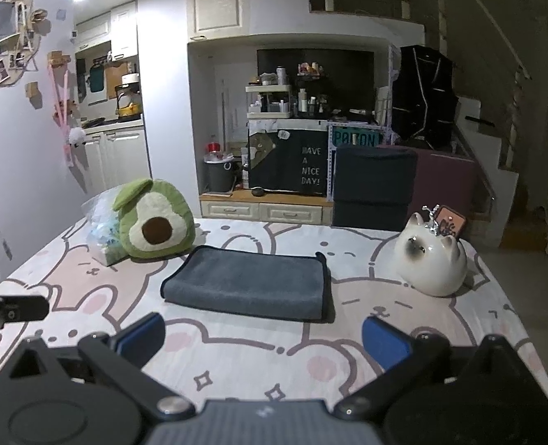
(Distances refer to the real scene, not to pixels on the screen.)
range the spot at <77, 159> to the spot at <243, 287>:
1.12 meters
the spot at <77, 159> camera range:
1.16 meters
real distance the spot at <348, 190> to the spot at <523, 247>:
2.07 meters
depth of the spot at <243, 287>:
0.55 meters
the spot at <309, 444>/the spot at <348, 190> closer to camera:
the spot at <309, 444>
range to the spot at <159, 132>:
2.26 meters
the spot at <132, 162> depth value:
2.43 meters
